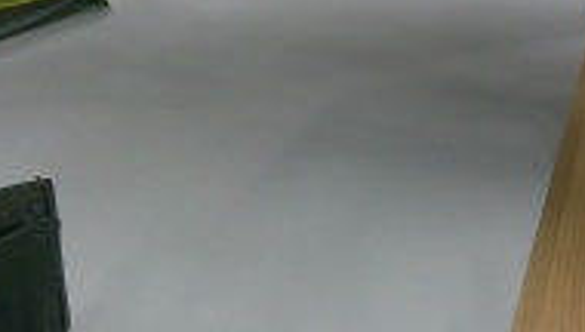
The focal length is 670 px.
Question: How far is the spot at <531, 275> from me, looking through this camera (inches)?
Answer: Roughly 8.5 inches.

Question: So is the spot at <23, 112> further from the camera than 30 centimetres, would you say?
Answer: Nope.

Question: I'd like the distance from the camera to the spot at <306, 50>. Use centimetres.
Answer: Roughly 27.3 centimetres.

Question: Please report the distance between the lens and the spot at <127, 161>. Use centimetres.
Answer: Roughly 21.4 centimetres.

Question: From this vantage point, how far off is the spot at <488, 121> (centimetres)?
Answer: Roughly 24.9 centimetres.

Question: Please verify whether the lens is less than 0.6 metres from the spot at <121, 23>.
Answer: Yep.

